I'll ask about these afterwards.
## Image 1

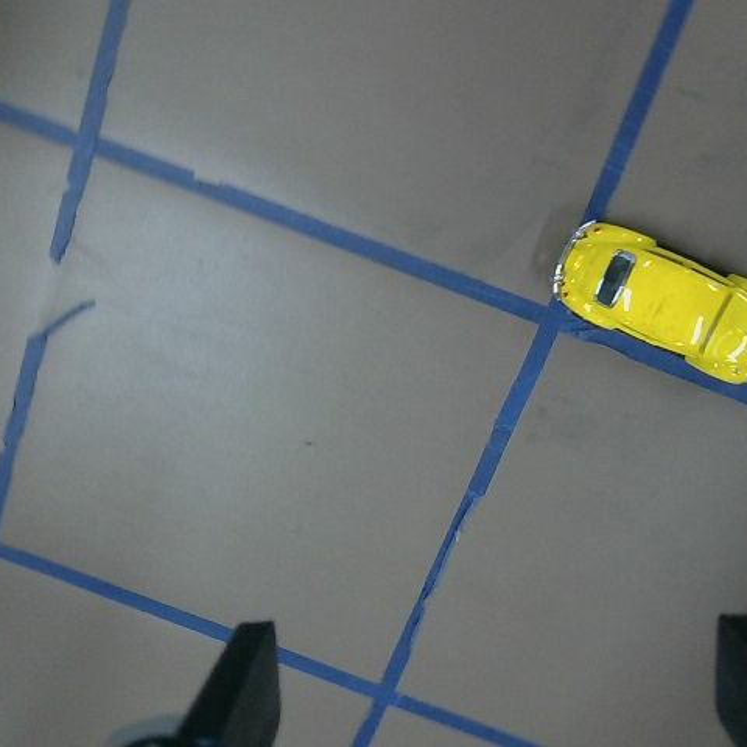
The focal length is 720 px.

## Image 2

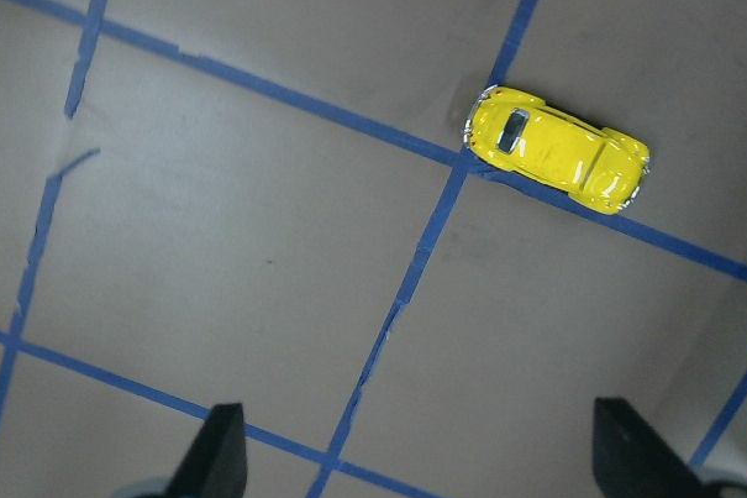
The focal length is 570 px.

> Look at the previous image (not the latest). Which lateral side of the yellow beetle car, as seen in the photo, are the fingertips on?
left
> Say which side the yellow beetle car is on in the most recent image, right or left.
right
